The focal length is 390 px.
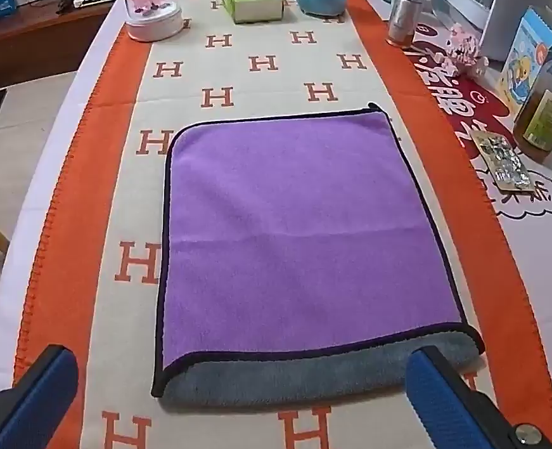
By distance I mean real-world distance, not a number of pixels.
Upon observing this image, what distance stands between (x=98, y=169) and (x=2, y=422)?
16.71 inches

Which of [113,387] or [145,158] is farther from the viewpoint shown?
[145,158]

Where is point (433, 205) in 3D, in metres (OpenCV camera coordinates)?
(0.186, -0.024, 0.434)

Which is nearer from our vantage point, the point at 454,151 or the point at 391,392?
the point at 391,392

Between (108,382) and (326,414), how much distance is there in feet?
0.624

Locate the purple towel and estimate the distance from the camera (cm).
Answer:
(298, 240), 39.1 cm

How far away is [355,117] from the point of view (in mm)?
500

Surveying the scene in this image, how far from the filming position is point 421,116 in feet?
1.746

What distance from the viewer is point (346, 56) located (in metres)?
0.617

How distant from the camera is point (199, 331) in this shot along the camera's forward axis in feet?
1.082

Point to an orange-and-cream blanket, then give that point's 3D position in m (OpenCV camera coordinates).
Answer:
[304, 443], at (0.027, 0.177, 0.281)

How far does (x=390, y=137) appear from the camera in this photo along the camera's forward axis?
0.487 m

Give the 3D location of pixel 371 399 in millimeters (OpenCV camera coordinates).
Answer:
(85, 149, 306)

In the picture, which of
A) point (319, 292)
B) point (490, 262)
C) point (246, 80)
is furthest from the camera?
point (246, 80)

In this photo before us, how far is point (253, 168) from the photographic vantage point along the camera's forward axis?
0.443 meters

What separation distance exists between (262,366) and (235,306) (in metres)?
0.064

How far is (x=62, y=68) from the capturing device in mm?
1802

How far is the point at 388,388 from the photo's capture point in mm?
312

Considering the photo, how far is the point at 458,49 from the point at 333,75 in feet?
0.796
